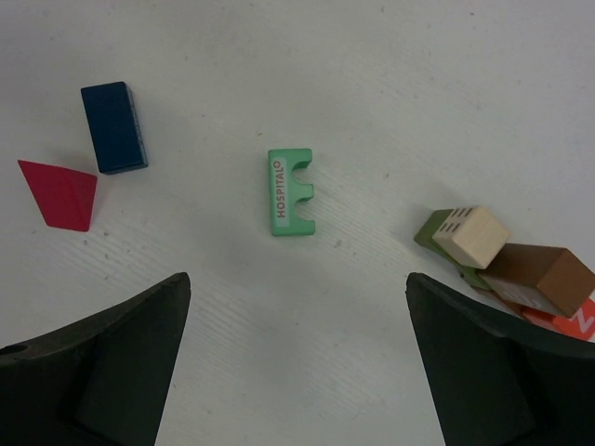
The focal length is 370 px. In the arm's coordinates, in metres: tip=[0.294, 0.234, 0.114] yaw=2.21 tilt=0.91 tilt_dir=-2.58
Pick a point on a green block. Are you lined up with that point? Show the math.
Green block: at (288, 190)
Going straight down, the gripper lands at: (289, 257)
Gap right in the image ≈ -0.002 m
Gap up in the image ≈ 0.045 m
Image right, in the arm's axes = (cos(yaw), sin(yaw)) = (cos(2.21), sin(2.21)) = (-0.597, 0.803)
Image up, in the arm's axes = (-sin(yaw), cos(yaw)) = (-0.803, -0.597)
Move = gap right × image right + gap up × image up = -0.002 × (-0.597, 0.803) + 0.045 × (-0.803, -0.597) = (-0.035, -0.028) m
Goal = tip + move = (0.294, 0.234) + (-0.035, -0.028) = (0.259, 0.206) m
Distance to move = √((-0.035)² + (-0.028)²) = 0.045 m
Lined up (within 0.02 m)? 0.045 ≥ 0.02, so no
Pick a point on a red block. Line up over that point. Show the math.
Red block: at (62, 190)
Going straight down, the gripper lands at: (289, 257)
Gap right in the image ≈ -0.152 m
Gap up in the image ≈ 0.046 m
Image right, in the arm's axes = (cos(yaw), sin(yaw)) = (cos(2.21), sin(2.21)) = (-0.597, 0.803)
Image up, in the arm's axes = (-sin(yaw), cos(yaw)) = (-0.803, -0.597)
Move = gap right × image right + gap up × image up = -0.152 × (-0.597, 0.803) + 0.046 × (-0.803, -0.597) = (0.054, -0.150) m
Goal = tip + move = (0.294, 0.234) + (0.054, -0.150) = (0.348, 0.084) m
Distance to move = √(0.054² + (-0.150)²) = 0.159 m
Lined up before the move (within 0.02 m)? 0.159 ≥ 0.02, so no
